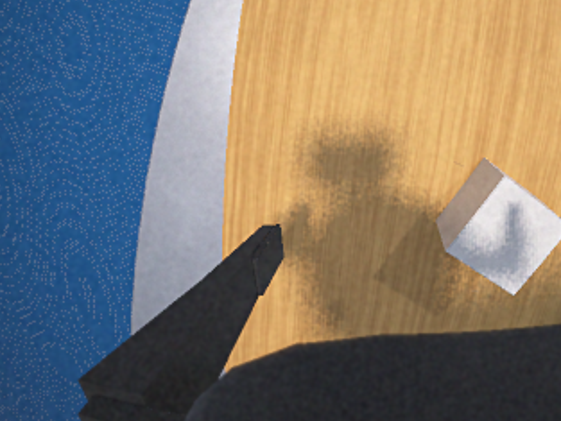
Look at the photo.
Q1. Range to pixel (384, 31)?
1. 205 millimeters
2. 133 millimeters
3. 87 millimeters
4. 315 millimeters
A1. 1

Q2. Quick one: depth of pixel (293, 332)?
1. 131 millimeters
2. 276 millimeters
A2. 2

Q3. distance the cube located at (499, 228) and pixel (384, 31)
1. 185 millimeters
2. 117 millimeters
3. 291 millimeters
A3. 2

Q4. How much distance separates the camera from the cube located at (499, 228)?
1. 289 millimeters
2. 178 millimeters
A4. 2

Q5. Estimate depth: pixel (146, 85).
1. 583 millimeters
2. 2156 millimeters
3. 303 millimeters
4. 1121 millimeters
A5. 4

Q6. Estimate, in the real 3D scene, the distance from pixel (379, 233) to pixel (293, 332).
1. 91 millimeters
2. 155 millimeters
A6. 1

